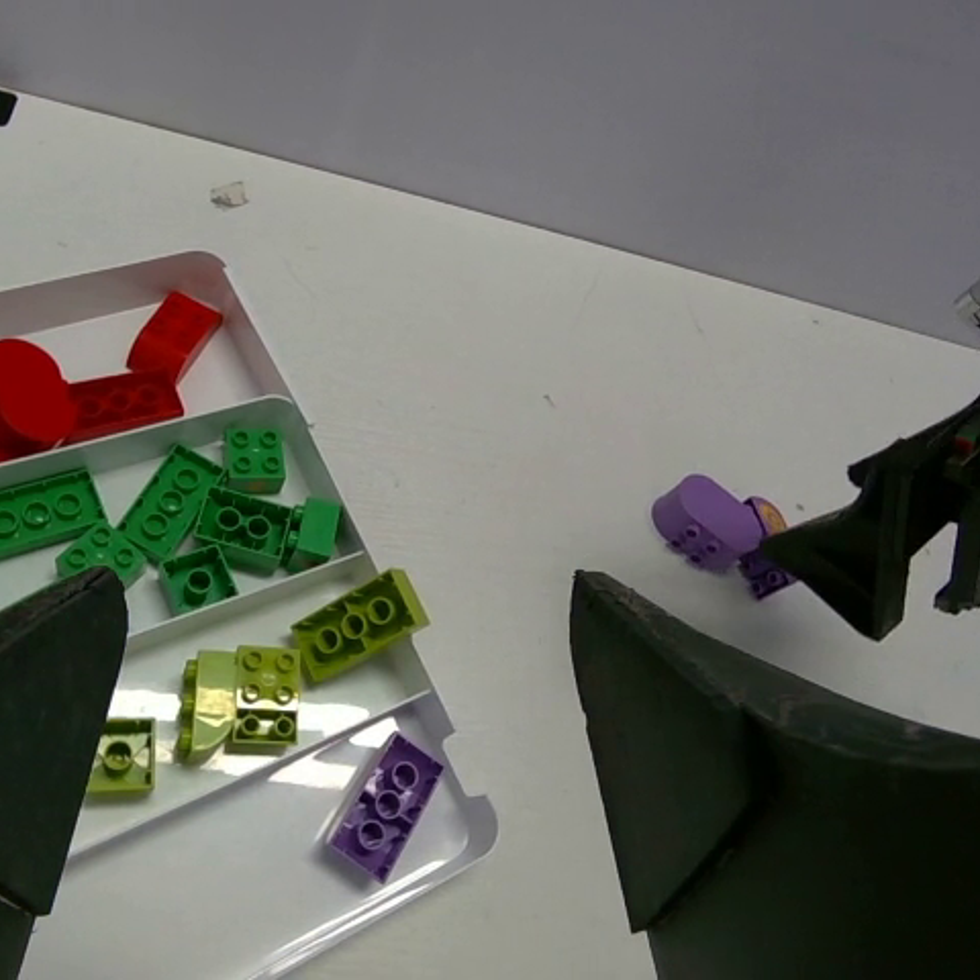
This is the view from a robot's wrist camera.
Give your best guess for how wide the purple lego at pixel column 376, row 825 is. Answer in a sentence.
Edge to edge, the purple lego at pixel column 376, row 825 spans 3.0 centimeters.
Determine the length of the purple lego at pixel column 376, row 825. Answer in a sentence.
The estimated length of the purple lego at pixel column 376, row 825 is 6.1 centimeters.
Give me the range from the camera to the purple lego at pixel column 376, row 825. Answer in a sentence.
The range from the camera to the purple lego at pixel column 376, row 825 is 37.7 centimeters.
